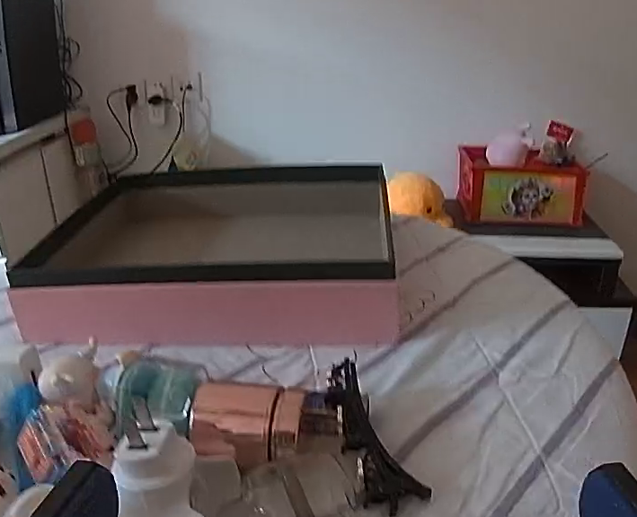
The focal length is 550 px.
Query: Please report the distance between the lens and pixel x=220, y=62. (in meters)
Result: Its depth is about 1.50 meters.
Query: In this picture, how far from the camera is pixel x=453, y=205 (meters)?
Result: Depth: 1.51 meters.
Query: how far past pixel x=95, y=316 is pixel x=48, y=119, depth-wise
(in meters)
Result: It's 1.04 meters farther away.
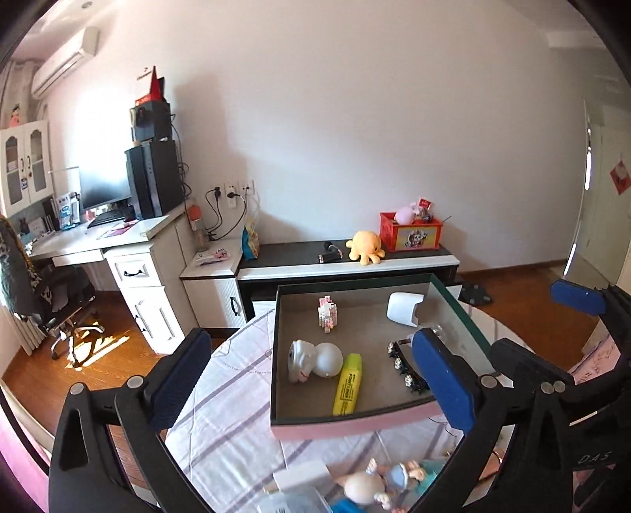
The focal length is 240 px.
Query: Please report the distance between the lens and pixel x=465, y=230. (in meters)
Result: Its depth is about 1.51 meters.
Query: In this picture, how far from the camera is pixel x=185, y=224 (meters)?
Result: Depth: 1.18 meters.
